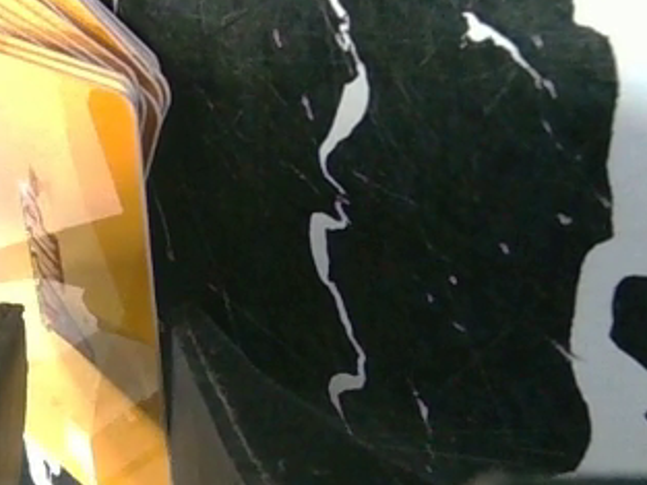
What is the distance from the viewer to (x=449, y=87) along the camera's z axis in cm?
10.0

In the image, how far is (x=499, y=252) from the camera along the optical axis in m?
0.104

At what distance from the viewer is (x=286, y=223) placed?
0.410ft

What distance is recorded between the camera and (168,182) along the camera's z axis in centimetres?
13.9

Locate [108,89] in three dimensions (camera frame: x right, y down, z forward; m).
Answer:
(-0.030, -0.022, 0.125)

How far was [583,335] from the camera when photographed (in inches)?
4.00

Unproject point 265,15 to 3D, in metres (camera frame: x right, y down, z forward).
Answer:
(-0.007, -0.028, 0.112)

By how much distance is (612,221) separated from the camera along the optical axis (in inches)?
3.72

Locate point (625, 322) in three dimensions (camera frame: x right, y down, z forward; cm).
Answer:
(2.9, 0.8, 9.8)

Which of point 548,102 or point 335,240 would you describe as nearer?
point 548,102

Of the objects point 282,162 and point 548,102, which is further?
point 282,162

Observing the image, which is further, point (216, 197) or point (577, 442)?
point (216, 197)

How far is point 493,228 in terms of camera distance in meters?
0.103

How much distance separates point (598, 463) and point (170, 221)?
0.228 ft

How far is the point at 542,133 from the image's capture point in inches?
3.74

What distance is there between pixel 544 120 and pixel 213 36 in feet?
0.152

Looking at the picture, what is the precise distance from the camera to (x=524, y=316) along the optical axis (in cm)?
10.6

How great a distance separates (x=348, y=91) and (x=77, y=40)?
44 mm

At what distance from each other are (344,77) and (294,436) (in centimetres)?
4.3

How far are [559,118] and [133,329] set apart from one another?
2.90 inches

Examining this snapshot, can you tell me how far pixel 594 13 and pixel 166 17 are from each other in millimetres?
60
